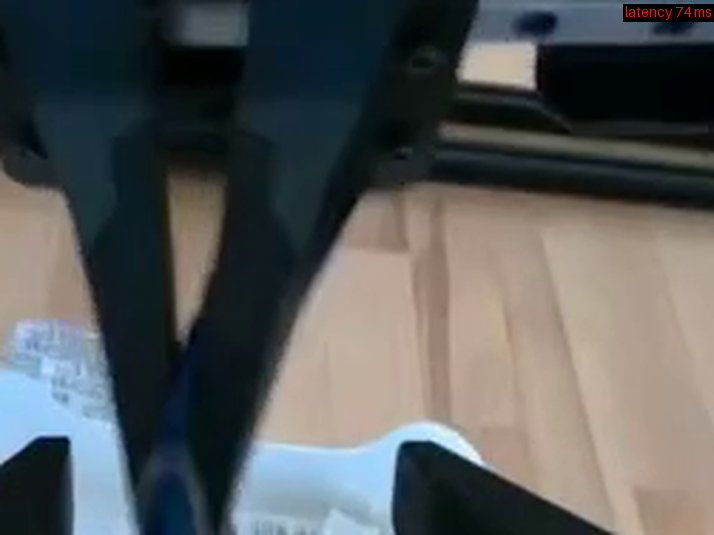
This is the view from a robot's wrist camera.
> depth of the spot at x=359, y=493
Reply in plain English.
The camera depth at the spot at x=359, y=493 is 38.1 cm.
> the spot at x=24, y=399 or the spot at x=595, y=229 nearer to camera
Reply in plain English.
Between the spot at x=595, y=229 and the spot at x=24, y=399, the nearer to the camera turns out to be the spot at x=24, y=399.
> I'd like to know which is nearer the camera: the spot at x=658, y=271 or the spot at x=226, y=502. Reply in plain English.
For the spot at x=658, y=271 versus the spot at x=226, y=502, closer to the camera is the spot at x=226, y=502.
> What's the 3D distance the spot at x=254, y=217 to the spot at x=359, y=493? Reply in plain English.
The segment joining the spot at x=254, y=217 and the spot at x=359, y=493 has a length of 27.9 cm.
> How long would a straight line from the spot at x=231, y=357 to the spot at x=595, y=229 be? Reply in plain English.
The estimated distance from the spot at x=595, y=229 to the spot at x=231, y=357 is 47.6 cm.
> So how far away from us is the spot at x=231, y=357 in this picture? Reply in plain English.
From where the picture was taken, the spot at x=231, y=357 is about 11.7 cm away.
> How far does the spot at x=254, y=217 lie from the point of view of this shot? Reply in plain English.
As far as I can tell, the spot at x=254, y=217 is 12.1 cm from the camera.
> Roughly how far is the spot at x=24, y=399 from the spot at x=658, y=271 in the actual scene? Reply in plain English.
The spot at x=24, y=399 and the spot at x=658, y=271 are 36.8 cm apart.
